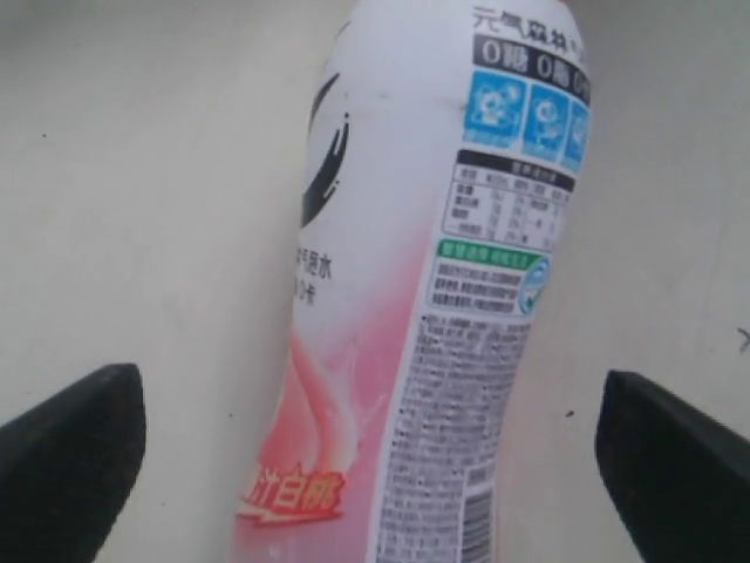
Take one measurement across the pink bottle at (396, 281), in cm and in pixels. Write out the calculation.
Actual size ≈ 5.6 cm
Edge pixels: (296, 263), (536, 307)
Size in pixels = √((536 − 296)² + (307 − 263)²) = 244 px
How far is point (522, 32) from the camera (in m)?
0.12
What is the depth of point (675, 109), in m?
0.17
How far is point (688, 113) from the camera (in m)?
0.17
